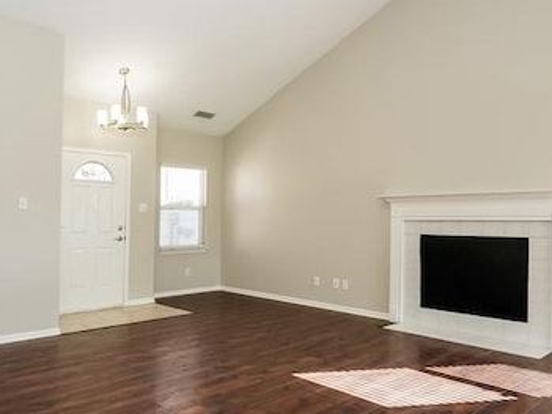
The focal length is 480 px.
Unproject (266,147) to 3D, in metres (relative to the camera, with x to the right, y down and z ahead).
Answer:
(-0.18, -0.92, 7.53)

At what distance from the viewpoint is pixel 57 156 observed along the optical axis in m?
4.77

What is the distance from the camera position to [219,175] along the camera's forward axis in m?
8.24

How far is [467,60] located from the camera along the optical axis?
5.53 m

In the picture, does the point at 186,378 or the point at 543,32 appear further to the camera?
the point at 543,32

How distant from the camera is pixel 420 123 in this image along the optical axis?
230 inches

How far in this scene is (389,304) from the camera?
19.6 feet

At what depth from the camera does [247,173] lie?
309 inches

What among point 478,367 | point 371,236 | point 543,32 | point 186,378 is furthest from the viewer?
point 371,236

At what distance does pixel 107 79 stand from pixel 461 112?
411 centimetres

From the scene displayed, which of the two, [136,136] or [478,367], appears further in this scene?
[136,136]

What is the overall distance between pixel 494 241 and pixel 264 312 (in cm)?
280

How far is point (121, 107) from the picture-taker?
5.57 m

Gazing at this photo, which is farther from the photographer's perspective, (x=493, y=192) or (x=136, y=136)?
(x=136, y=136)

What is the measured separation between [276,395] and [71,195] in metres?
3.91

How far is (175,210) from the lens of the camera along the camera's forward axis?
25.0ft

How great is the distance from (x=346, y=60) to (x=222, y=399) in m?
4.78

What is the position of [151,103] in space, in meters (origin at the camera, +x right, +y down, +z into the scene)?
(-1.75, -1.45, 6.61)

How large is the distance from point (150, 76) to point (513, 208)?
4.35 m

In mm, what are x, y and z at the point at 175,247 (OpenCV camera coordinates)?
(-1629, 658, 7544)

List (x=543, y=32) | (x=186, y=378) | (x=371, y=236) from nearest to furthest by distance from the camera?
1. (x=186, y=378)
2. (x=543, y=32)
3. (x=371, y=236)

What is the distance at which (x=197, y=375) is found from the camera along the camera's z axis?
366cm

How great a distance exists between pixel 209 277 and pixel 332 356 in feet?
13.4
